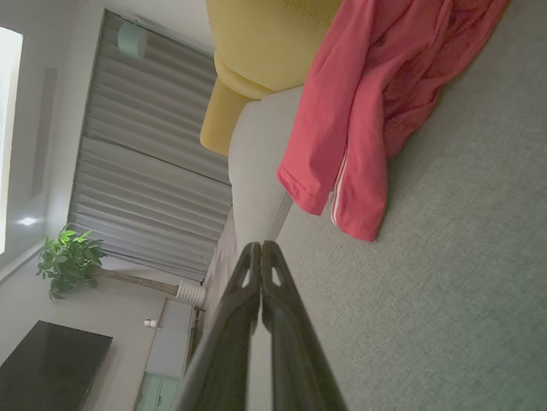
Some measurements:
Operator: Looking at this photo, what's the depth of the garment seen at column 366, row 108? Answer in cm. Number only.
Robot: 21
Operator: Where along the depth axis is point column 69, row 194, counting from the camera? Answer in cm. Number only.
Robot: 353
Operator: Which has more distance from the camera: point column 298, row 138 or point column 33, row 141?
Robot: point column 33, row 141
Operator: Camera-to-point column 525, row 179 range? Answer in cm. Number only.
Robot: 14
Operator: Any idea how far point column 33, row 324 is from point column 298, row 138? Answer in cm. Number only.
Robot: 347
Operator: Does point column 107, row 297 appear deeper in the image than point column 33, row 324? Yes or no?
Robot: yes
Operator: Need depth of point column 341, row 135 from the camera. Answer in cm. Number only.
Robot: 24
